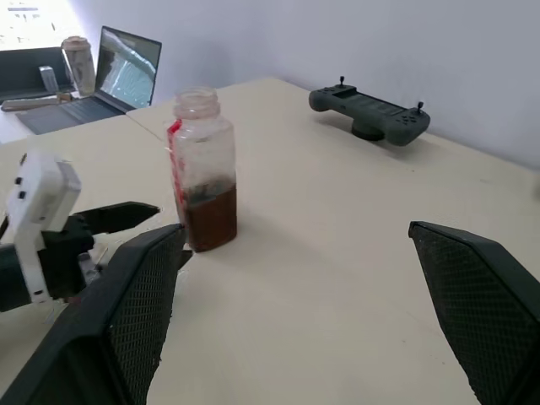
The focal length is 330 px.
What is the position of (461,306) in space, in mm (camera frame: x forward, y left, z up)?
(77, -46, -24)

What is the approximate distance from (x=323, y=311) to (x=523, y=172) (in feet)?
1.368

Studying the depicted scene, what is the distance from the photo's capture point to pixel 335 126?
0.609 meters

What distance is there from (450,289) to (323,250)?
0.882 feet

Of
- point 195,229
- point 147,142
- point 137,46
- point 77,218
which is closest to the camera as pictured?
point 77,218

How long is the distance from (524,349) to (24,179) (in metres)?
0.251

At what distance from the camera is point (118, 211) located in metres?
0.301

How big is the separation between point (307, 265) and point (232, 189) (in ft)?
0.344

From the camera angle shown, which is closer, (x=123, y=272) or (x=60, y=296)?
(x=123, y=272)

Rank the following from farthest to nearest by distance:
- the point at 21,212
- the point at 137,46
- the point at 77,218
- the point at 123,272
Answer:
the point at 137,46 > the point at 77,218 > the point at 21,212 > the point at 123,272

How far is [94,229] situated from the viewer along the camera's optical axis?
0.290 metres

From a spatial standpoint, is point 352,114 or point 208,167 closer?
point 208,167

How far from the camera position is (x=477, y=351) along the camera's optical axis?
7.1cm

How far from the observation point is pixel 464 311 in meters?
0.076

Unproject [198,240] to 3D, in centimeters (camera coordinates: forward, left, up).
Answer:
(33.0, 6.6, -3.8)

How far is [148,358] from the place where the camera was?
71mm

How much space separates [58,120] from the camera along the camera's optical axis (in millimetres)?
922

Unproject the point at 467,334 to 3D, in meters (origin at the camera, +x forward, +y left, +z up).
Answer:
(0.074, -0.046, -0.030)

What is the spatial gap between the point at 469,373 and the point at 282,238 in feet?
0.948

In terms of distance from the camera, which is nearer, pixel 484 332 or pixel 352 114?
pixel 484 332

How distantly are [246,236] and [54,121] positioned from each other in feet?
2.735

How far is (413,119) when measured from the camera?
19.65 inches

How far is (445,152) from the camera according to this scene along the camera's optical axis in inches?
21.32
